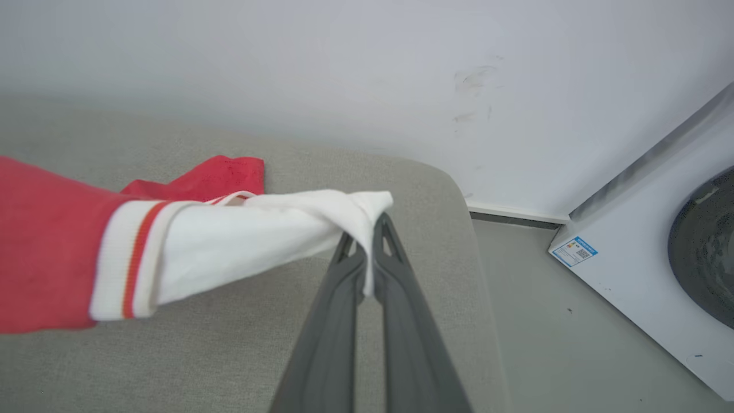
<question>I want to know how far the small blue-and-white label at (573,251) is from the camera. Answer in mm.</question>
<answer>835 mm</answer>
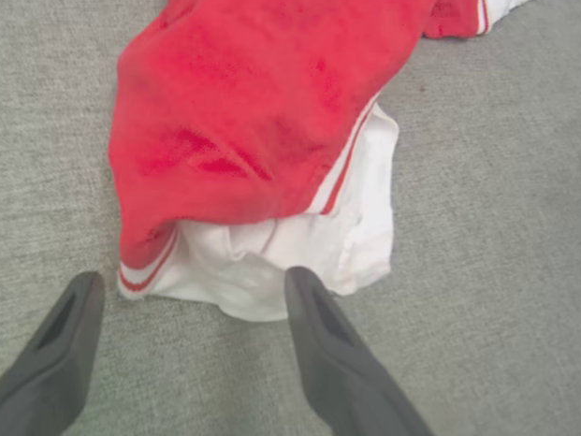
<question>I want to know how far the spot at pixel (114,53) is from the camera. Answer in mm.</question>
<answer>162 mm</answer>
